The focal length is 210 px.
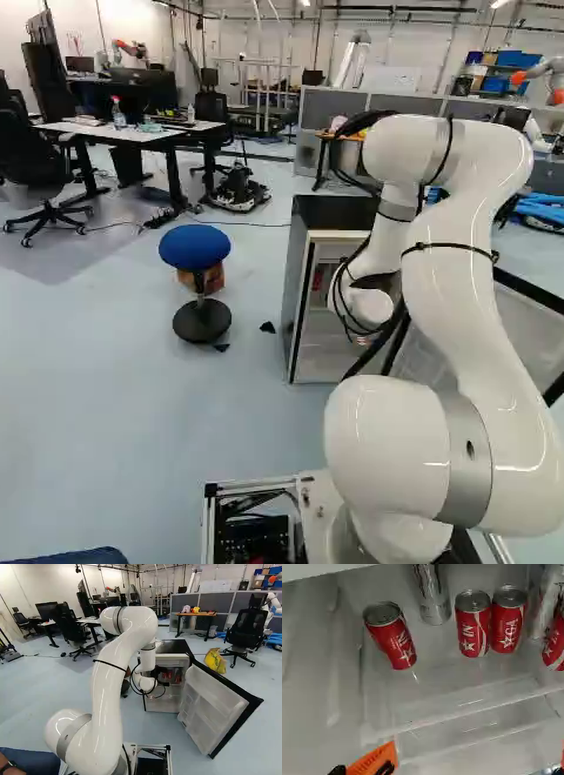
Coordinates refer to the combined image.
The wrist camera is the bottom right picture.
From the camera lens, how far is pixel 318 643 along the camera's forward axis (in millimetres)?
319

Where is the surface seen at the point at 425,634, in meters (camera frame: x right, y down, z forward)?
(0.009, -0.076, 0.496)

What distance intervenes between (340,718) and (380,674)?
133 mm

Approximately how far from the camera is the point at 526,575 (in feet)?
1.492

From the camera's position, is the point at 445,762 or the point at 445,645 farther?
the point at 445,762

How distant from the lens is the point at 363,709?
382 millimetres

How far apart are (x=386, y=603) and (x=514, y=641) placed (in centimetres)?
21.5

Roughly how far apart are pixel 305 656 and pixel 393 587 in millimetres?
242

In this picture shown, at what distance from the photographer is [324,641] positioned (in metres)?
0.336

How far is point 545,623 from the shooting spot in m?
0.333

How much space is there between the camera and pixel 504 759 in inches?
23.38

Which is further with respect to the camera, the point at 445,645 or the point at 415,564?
the point at 445,645

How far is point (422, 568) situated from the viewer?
1.241ft

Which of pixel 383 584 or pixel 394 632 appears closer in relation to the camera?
pixel 394 632

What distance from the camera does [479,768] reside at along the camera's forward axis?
59.4cm

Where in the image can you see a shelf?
(441, 679)

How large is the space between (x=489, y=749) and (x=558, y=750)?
213mm

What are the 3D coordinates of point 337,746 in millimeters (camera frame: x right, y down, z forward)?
(-102, 95, 279)
